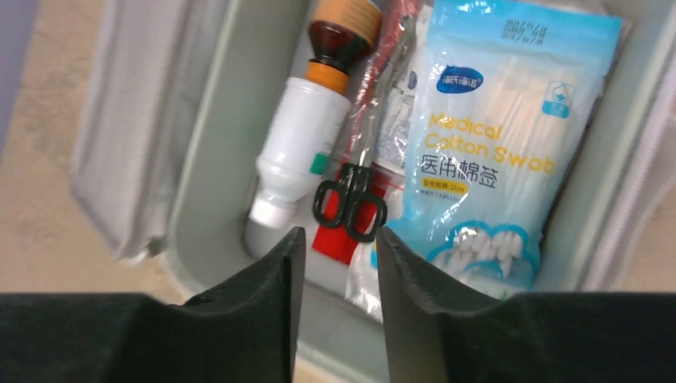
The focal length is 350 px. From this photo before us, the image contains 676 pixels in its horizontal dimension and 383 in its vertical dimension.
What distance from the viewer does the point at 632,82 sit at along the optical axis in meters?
0.149

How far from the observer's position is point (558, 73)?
173mm

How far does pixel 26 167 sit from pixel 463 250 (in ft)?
1.544

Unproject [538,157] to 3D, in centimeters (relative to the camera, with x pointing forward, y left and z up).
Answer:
(17.5, -9.9, 2.0)

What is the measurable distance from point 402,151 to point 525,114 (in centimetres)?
7.1

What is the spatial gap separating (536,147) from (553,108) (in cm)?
2.1

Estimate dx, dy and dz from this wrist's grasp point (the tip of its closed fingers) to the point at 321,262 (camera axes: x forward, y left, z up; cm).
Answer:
(11.2, 1.6, -3.4)

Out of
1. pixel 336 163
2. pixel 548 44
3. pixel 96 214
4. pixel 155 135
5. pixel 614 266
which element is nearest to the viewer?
pixel 614 266

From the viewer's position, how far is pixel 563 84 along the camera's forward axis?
0.172 m

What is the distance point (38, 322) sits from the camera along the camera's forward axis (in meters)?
0.033

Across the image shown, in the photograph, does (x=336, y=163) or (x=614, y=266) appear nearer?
(x=614, y=266)

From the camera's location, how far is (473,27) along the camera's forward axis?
0.597 feet

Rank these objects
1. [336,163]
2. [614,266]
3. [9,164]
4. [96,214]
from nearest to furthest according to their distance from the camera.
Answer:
[614,266] < [336,163] < [96,214] < [9,164]

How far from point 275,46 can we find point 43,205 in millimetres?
331

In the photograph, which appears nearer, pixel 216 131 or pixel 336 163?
pixel 216 131

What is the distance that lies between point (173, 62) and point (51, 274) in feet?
1.065

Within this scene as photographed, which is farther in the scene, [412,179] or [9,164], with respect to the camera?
[9,164]

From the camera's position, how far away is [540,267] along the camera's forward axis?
185mm

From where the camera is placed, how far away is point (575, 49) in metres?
0.173

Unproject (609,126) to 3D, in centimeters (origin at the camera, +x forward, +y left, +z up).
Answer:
(15.7, -12.1, 3.2)

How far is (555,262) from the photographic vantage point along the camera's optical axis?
167 millimetres

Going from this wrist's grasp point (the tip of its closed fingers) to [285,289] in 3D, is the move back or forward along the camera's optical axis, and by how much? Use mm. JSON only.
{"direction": "back", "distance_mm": 54}

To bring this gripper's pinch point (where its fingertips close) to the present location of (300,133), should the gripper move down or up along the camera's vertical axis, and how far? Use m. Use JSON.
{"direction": "up", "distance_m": 0.056}

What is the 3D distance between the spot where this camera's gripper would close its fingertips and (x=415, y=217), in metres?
0.063

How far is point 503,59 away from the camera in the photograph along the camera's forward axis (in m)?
0.178

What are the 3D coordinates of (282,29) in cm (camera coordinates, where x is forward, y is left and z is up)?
(24.7, 4.5, 12.1)

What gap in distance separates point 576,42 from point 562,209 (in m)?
0.085
